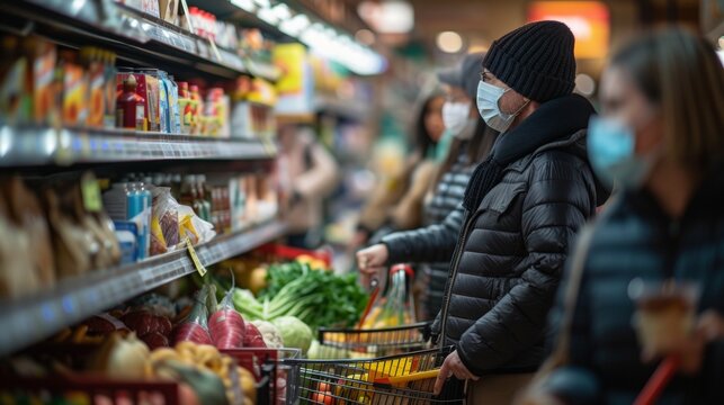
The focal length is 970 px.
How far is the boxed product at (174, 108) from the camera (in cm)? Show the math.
Endpoints: (171, 76), (176, 133)
Physical size ≈ 24.1 cm
Size in the image = √((176 − 171)² + (133 − 76)²) = 57 px
Depth = focal length × physical size / size in the image = 970 × 24.1 / 57 = 410.1 cm
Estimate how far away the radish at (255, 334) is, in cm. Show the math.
Endpoints: (250, 322), (250, 347)
Physical size ≈ 10.4 cm
Size in the image = 347 − 322 = 25 px
Depth = focal length × physical size / size in the image = 970 × 10.4 / 25 = 403.5 cm
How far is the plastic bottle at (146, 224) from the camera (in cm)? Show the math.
Endpoints: (144, 182), (148, 256)
Physical size ≈ 26.3 cm
Size in the image = √((148 − 144)² + (256 − 182)²) = 74 px
Depth = focal length × physical size / size in the image = 970 × 26.3 / 74 = 344.7 cm
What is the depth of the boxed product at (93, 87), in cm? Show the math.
Endpoints: (92, 47), (94, 126)
Physical size ≈ 25.0 cm
Size in the image = √((94 − 92)² + (126 − 47)²) = 79 px
Depth = focal length × physical size / size in the image = 970 × 25.0 / 79 = 307.0 cm
